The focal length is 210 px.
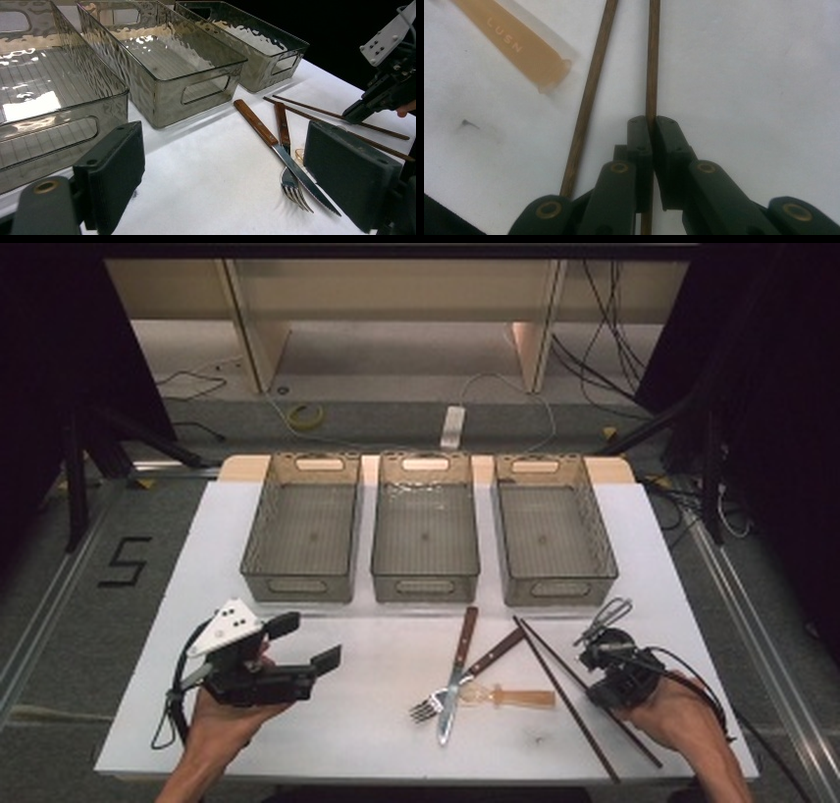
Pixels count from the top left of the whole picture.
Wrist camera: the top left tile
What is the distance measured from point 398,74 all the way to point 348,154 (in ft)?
1.087

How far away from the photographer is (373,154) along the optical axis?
67 millimetres

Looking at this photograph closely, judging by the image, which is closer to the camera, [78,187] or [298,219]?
[78,187]

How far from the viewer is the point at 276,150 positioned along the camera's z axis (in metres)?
0.282

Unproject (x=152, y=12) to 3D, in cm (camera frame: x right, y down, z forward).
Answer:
(-11.6, -22.1, 44.2)

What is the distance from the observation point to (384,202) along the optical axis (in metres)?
0.064

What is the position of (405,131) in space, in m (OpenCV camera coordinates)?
(0.378, 0.027, 0.404)

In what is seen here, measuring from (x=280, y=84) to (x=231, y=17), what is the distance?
0.234 m

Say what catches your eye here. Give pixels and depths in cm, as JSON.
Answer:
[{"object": "wood-handled knife", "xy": [275, 144], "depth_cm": 28.9}]

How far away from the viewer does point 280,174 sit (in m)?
0.263

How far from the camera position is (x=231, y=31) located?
55.8cm

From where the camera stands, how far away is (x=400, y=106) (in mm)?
301

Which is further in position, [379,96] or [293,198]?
[379,96]

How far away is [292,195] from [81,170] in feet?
0.769

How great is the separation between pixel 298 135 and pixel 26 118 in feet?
1.064

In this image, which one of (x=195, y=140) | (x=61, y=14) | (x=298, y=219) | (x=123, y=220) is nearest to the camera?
(x=123, y=220)

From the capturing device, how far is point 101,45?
1.052ft

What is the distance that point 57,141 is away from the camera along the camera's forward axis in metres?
0.229
